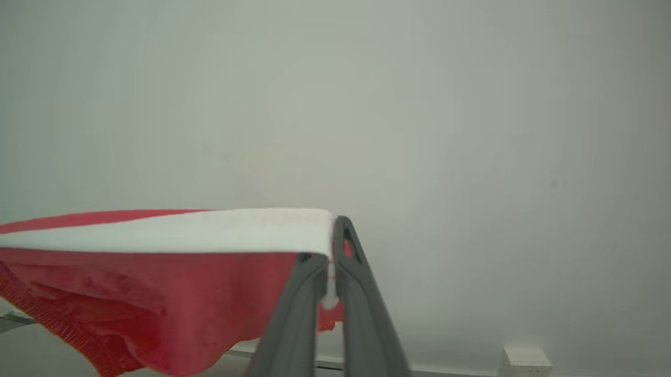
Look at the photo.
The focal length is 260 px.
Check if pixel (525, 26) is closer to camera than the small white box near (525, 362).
yes
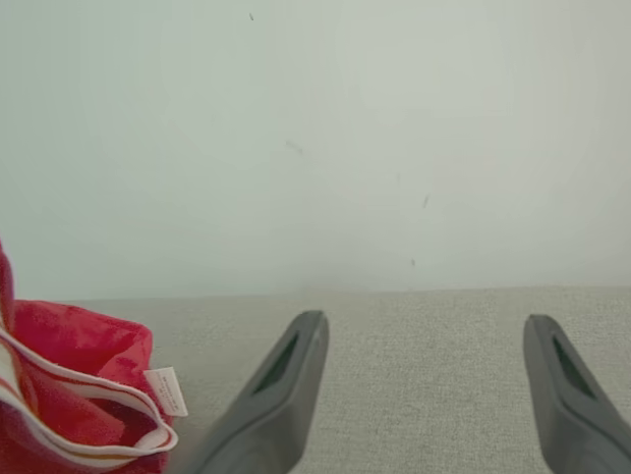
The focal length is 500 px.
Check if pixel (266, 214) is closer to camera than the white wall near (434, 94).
no
